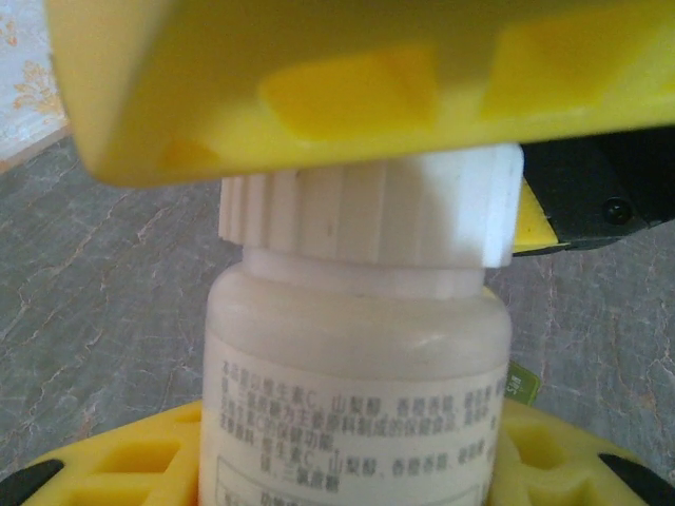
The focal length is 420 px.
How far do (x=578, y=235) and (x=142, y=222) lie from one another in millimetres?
338

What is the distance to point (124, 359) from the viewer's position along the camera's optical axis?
286 mm

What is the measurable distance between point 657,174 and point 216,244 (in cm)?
30.5

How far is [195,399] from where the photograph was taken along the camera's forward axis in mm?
274

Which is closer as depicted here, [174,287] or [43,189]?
[174,287]

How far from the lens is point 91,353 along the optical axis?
28.8 centimetres

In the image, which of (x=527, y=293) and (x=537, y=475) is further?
(x=527, y=293)

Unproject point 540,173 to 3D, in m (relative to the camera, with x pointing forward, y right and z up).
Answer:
(0.094, 0.048, 0.018)

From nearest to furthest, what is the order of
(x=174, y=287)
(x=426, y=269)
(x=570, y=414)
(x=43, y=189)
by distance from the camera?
(x=426, y=269) → (x=570, y=414) → (x=174, y=287) → (x=43, y=189)

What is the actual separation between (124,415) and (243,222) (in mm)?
266

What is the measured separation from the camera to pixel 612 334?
1.021 ft

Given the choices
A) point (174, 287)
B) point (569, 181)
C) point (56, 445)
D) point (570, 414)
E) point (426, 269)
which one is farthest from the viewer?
point (174, 287)

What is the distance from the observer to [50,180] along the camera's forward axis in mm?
373

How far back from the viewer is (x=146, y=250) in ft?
1.102

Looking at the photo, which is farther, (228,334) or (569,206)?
(569,206)

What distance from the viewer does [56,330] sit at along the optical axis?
0.296m

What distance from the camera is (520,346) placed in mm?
304

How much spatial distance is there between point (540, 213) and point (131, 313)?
0.962 ft

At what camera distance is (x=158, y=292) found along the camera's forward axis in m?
0.316

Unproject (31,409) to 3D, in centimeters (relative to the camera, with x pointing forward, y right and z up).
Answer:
(26.6, -19.5, -10.1)

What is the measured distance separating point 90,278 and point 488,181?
1.116ft

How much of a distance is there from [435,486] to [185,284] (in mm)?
299

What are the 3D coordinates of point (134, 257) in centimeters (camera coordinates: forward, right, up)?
(33.2, -15.9, -0.3)
